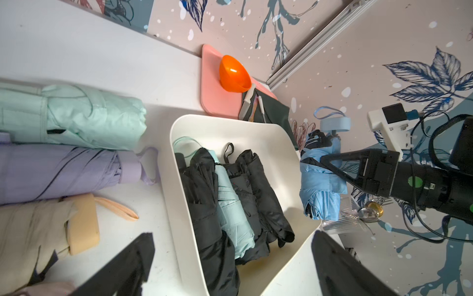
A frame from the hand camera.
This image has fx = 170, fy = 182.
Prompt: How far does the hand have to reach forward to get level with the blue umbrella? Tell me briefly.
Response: 187 millimeters in the pointing direction.

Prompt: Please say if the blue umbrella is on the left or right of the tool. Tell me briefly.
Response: Should be right.

